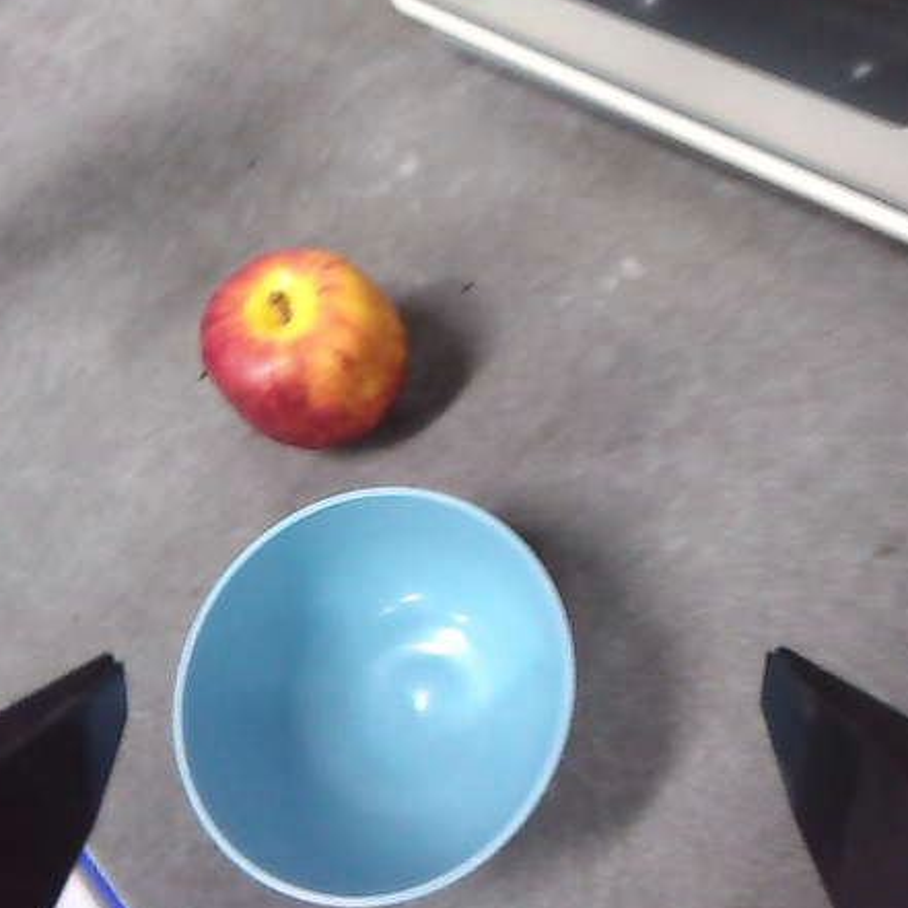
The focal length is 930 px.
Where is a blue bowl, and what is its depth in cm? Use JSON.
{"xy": [375, 678], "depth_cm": 32.0}
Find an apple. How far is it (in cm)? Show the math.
Pixel: (301, 342)
Edges: (232, 273), (379, 420)
Size in pixels = sqrt((379 - 232)^2 + (420 - 273)^2) = 208 px
Physical size ≈ 7.7 cm
Distance from the camera = focal length * physical size / size in pixels = 930 * 7.7 / 208 = 34.4 cm
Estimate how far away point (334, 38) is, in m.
0.491
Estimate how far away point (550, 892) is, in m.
0.281
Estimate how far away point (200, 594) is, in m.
0.361
